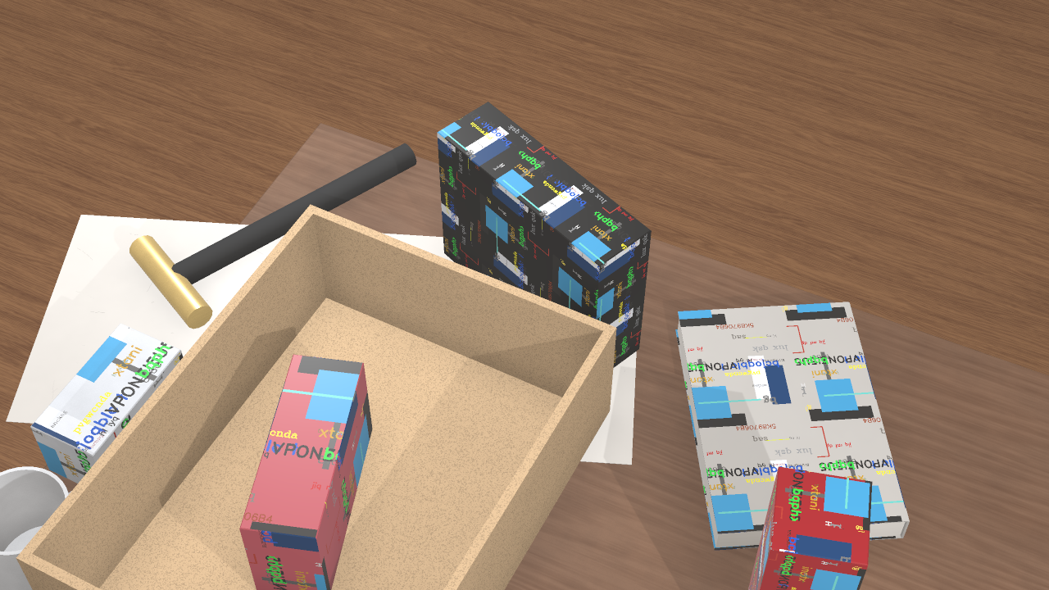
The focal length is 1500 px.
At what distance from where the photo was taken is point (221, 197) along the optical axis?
2369 millimetres

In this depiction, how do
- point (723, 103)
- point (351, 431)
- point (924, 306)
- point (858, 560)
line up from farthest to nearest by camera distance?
point (723, 103)
point (924, 306)
point (351, 431)
point (858, 560)

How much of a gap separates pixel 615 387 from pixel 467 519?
19.0 centimetres

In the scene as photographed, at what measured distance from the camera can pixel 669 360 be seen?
137.0cm

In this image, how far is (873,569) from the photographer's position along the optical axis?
123.4cm

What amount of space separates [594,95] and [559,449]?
1.388 metres

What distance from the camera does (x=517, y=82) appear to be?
2.541m

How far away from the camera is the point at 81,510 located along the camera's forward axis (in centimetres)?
114.6

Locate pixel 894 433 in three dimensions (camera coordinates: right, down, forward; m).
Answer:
(0.326, 0.122, 1.319)

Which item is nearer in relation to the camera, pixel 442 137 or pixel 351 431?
pixel 351 431

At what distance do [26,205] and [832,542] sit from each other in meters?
1.700

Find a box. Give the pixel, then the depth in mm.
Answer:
[308,475], 1170 mm

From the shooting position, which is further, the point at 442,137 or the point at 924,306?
the point at 924,306

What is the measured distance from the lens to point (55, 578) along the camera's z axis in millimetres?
1092

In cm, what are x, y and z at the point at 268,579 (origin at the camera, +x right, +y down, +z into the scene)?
(-20.5, 22.8, 119.8)

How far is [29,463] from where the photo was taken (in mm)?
2051

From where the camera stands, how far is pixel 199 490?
4.186ft

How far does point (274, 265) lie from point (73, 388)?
0.647 ft
